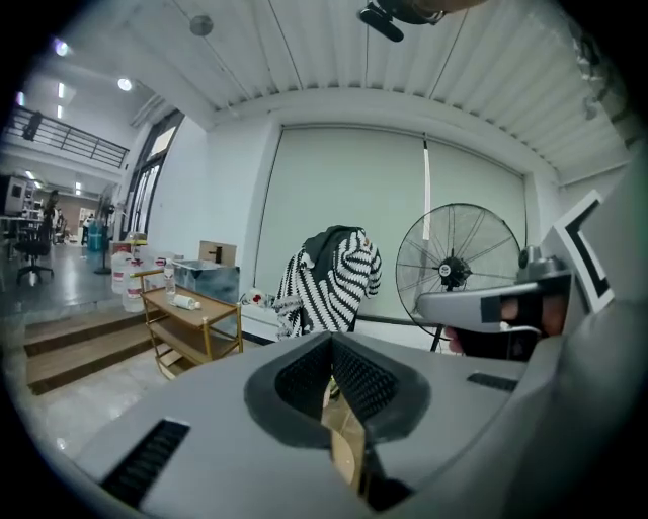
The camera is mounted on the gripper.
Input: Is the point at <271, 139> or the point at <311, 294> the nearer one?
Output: point at <311, 294>
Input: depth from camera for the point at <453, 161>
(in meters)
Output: 1.3
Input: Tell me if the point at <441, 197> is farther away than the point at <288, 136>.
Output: No
